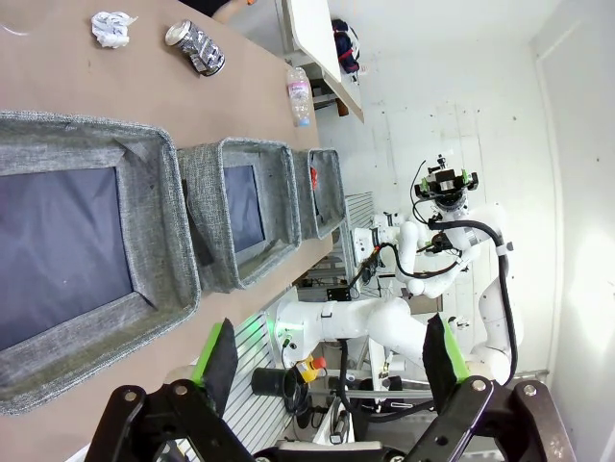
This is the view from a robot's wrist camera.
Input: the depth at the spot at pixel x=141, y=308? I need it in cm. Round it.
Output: The spot at pixel x=141, y=308 sits about 40 centimetres away.
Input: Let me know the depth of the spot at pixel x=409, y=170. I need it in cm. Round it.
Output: Roughly 353 centimetres.
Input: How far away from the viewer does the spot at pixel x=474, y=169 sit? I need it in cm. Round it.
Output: About 331 centimetres.
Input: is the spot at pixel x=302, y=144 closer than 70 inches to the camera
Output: Yep.
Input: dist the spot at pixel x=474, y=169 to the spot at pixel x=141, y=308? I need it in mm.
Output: That's roughly 3561 millimetres.
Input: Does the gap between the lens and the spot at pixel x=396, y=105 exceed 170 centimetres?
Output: Yep.
